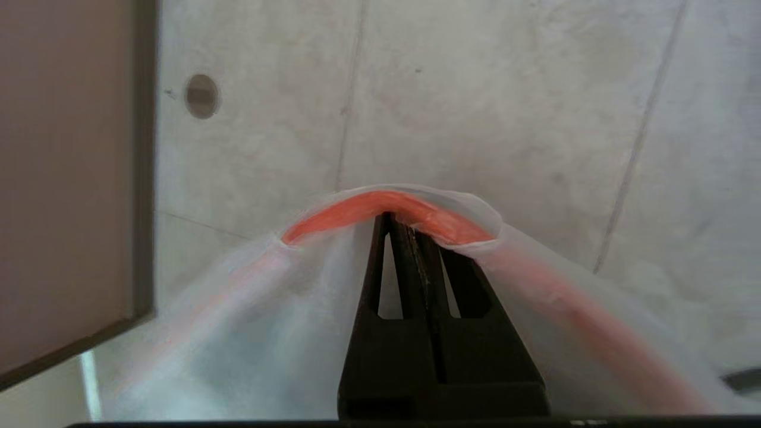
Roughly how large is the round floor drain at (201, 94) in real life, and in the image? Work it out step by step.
Real size: about 6.0 cm
Endpoints: (201, 74), (201, 118)
Size in pixels = 118 - 74 = 44 px
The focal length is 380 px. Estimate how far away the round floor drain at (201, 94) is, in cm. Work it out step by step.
Depth = focal length * real size / size in pixels = 380 * 6.0 / 44 = 51.8 cm
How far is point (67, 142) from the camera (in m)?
0.477
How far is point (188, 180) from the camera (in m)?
0.570
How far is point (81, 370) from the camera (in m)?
0.729
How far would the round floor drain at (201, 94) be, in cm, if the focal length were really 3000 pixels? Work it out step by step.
Depth = focal length * real size / size in pixels = 3000 * 6.0 / 44 = 409.1 cm
